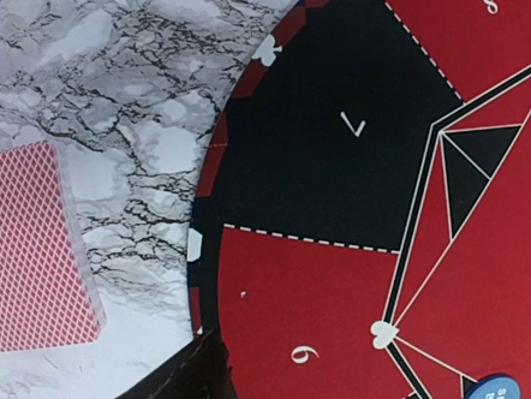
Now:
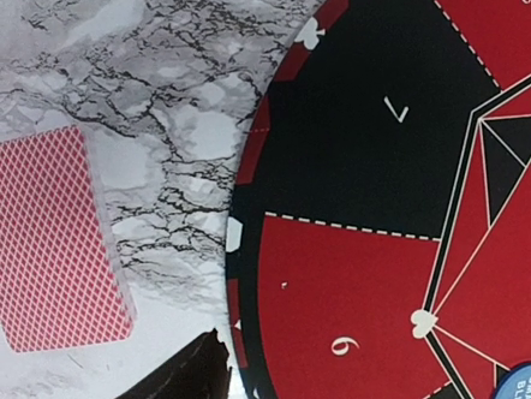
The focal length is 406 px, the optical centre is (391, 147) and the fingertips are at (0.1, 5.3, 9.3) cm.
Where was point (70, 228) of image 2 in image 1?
[43, 237]
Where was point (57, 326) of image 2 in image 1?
[31, 328]
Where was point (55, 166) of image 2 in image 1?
[29, 179]
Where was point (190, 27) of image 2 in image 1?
[153, 46]
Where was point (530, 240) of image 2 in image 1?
[496, 253]
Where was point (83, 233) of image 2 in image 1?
[54, 242]
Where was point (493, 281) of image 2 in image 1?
[456, 294]
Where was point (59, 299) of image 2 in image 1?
[33, 303]
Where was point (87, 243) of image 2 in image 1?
[57, 251]
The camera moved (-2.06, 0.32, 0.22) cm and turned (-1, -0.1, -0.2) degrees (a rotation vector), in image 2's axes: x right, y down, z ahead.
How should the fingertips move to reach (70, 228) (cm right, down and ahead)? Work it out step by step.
Same point in image 1: (43, 237)
Lens distortion: too large to triangulate
Estimated depth: about 12.3 cm
Right of the camera: about -12.6 cm
Down from the camera: about 3.2 cm
Offset = (right, down, depth) - fingertips = (-12.6, 3.2, 12.3) - (0.1, 5.3, 9.3) = (-12.7, -2.1, 3.0) cm
Between the fingers? no
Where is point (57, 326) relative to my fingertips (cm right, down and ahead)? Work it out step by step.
Same point in image 1: (31, 328)
Lens distortion: too large to triangulate
Estimated depth: about 11.7 cm
Right of the camera: about -13.9 cm
Down from the camera: about 7.4 cm
Offset = (right, down, depth) - fingertips = (-13.9, 7.4, 11.7) - (0.1, 5.3, 9.3) = (-14.0, 2.1, 2.4) cm
Between the fingers? no
